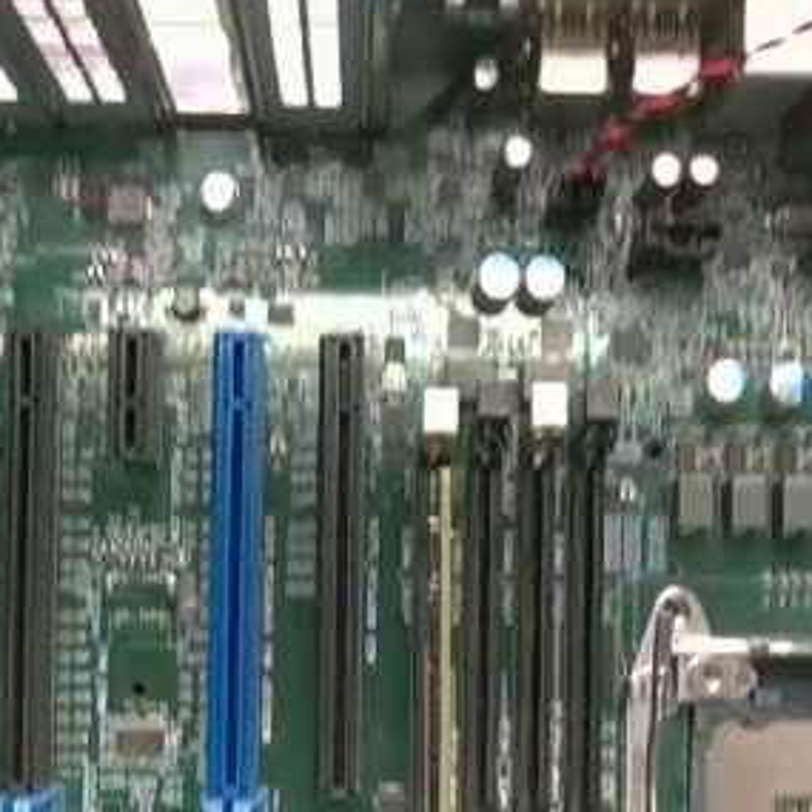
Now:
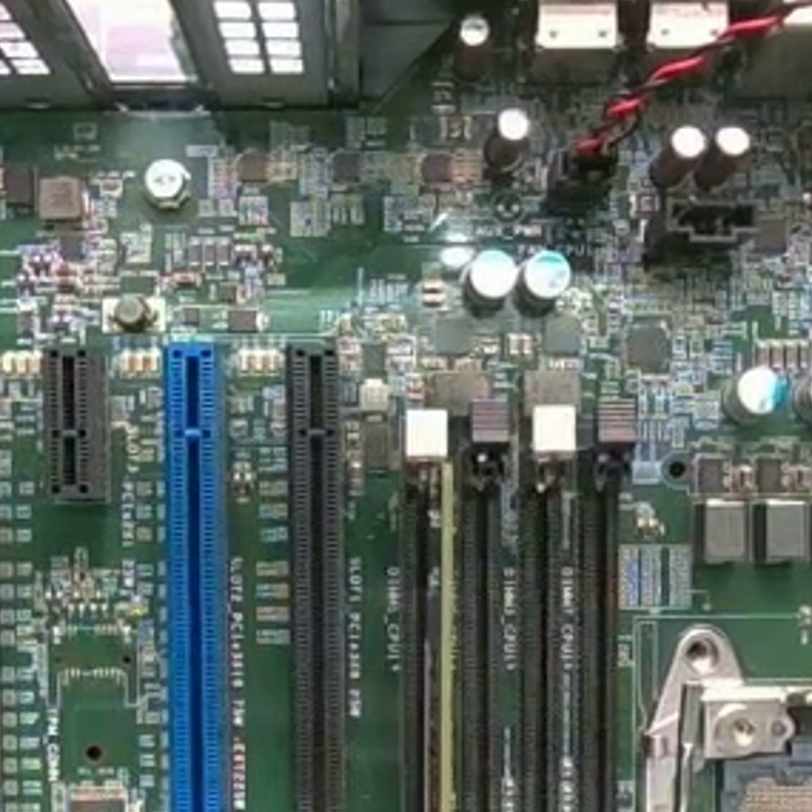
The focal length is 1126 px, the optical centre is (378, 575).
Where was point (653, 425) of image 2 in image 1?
[635, 412]
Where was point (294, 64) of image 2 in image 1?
[334, 97]
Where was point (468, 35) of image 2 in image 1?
[480, 77]
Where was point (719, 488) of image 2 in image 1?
[691, 467]
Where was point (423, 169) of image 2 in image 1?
[439, 189]
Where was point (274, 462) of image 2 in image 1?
[306, 436]
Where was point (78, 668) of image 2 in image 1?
[127, 611]
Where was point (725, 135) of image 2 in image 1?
[697, 165]
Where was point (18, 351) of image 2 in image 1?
[86, 334]
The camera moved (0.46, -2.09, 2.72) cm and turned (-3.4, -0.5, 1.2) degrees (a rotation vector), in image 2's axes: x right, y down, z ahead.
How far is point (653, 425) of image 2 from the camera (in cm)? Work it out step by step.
Same point in image 1: (635, 412)
Lens distortion: small
Without the rotation = (635, 412) rotated by (3.4, 0.5, -1.2) degrees = (644, 337)
Shift in y = 337 - 425 = -88 px
Pixels from centre = 337 - 575 = -238 px
Depth = (focal length * move down - pixels from centre * move ahead) / shift = (1126 * (-2.09) - (-238) * 2.72) / (-88) = (-2353.34 - (-647.36)) / (-88) = -1705.98 / (-88) = 19.4 cm
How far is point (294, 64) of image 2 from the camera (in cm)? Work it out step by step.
Same point in image 1: (334, 97)
Lens distortion: small
Without the rotation = (334, 97) rotated by (3.4, 0.5, -1.2) degrees = (332, 17)
Shift in y = 17 - 64 = -47 px
Pixels from centre = 17 - 575 = -558 px
Depth = (focal length * move down - pixels from centre * move ahead) / shift = (1126 * (-2.09) - (-558) * 2.72) / (-47) = (-2353.34 - (-1517.76)) / (-47) = -835.58 / (-47) = 17.8 cm
